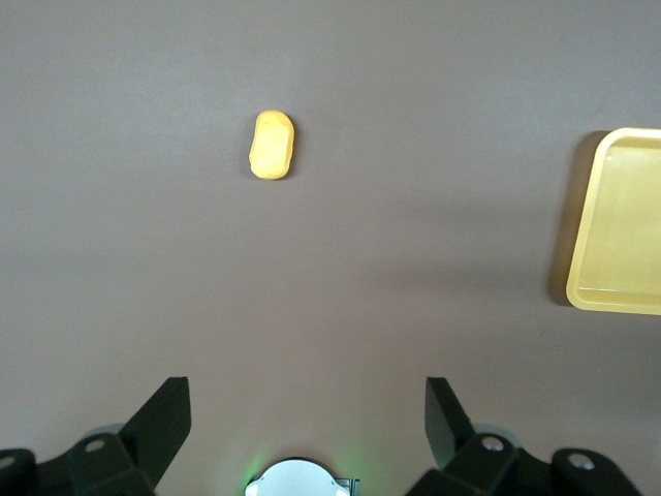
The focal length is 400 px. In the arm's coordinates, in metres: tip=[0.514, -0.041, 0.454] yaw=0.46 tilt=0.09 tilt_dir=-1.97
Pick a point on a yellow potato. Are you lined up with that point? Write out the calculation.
Yellow potato: at (272, 149)
Where the gripper would land: (347, 249)
Error right in the picture: about -0.098 m
Error up in the picture: about 0.145 m
Picture right, in the arm's axes = (cos(yaw), sin(yaw)) = (cos(0.46), sin(0.46)) = (0.896, 0.444)
Picture up, in the arm's axes = (-sin(yaw), cos(yaw)) = (-0.444, 0.896)
Move = error right * picture right + error up * picture up = -0.098 * (0.896, 0.444) + 0.145 * (-0.444, 0.896) = (-0.152, 0.086) m
Goal = tip + move = (0.514, -0.041) + (-0.152, 0.086) = (0.362, 0.045) m
Distance to move = sqrt((-0.152)^2 + 0.086^2) = 0.175 m
Lined up (within 0.02 m)? 0.175 >= 0.02, so no
